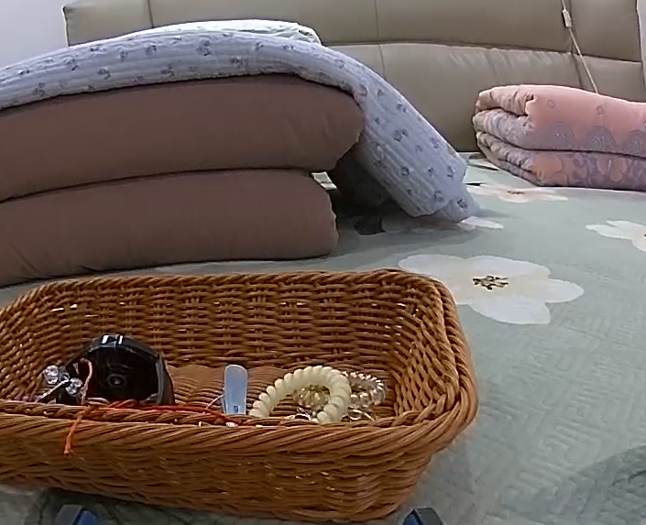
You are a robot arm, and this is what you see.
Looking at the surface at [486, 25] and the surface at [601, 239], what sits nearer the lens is the surface at [601, 239].
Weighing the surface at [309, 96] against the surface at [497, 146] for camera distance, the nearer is the surface at [309, 96].
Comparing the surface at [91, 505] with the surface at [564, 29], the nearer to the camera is the surface at [91, 505].
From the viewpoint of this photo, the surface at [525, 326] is 42.6 cm away.
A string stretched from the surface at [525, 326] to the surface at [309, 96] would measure 36.0 cm.
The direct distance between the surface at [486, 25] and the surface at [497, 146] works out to 49.3 cm.
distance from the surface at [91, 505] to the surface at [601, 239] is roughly 70.4 cm
